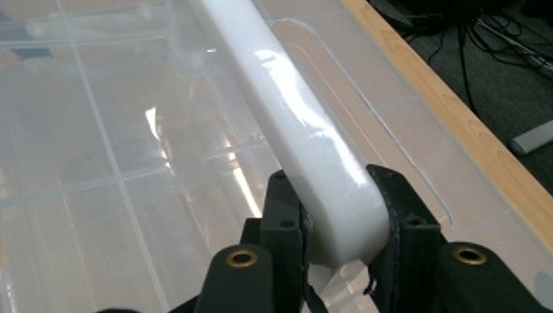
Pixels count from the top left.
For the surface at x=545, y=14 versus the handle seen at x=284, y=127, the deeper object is the surface at x=545, y=14.
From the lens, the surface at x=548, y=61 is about one hundred fifty-seven centimetres away.
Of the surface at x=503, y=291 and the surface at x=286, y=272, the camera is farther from the surface at x=286, y=272.
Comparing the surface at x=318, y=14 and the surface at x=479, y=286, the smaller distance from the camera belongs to the surface at x=479, y=286.
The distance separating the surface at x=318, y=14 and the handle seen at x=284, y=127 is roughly forty-two centimetres.
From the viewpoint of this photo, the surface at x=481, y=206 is thirty-five centimetres away.
